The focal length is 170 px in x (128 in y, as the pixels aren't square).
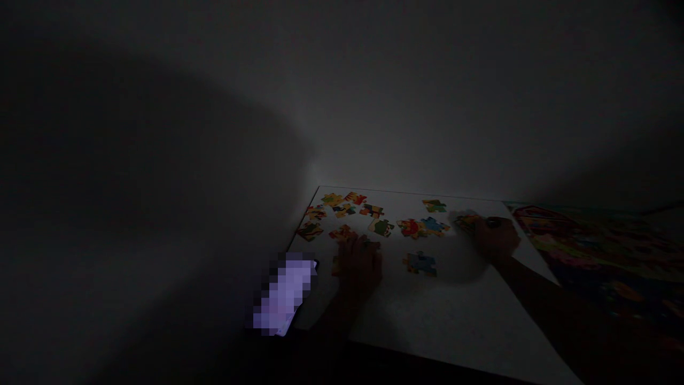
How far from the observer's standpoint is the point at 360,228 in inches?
17.54

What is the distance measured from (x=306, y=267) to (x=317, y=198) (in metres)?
0.260

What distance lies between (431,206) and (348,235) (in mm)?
278

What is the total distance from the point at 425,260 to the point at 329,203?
312 mm

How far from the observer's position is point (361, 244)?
1.206ft

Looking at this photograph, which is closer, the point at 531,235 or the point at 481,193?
the point at 531,235

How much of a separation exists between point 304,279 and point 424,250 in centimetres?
30.1

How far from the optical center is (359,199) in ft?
1.740

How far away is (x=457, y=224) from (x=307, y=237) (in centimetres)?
39.9

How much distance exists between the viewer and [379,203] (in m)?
0.521

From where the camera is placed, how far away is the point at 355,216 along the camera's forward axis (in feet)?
1.563

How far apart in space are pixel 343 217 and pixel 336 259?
14.6 centimetres

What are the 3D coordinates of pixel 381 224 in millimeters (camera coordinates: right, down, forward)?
(114, 114, 453)

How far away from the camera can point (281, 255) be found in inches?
16.72

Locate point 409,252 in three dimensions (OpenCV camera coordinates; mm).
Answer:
(166, 187, 394)

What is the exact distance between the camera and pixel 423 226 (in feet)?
1.459

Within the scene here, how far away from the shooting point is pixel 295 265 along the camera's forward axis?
411 millimetres

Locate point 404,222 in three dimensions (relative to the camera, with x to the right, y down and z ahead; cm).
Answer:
(17.9, 10.7, 45.6)

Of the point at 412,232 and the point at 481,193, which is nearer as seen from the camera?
the point at 412,232

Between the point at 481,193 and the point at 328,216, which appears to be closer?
the point at 328,216

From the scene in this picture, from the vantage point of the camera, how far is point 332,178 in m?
0.505
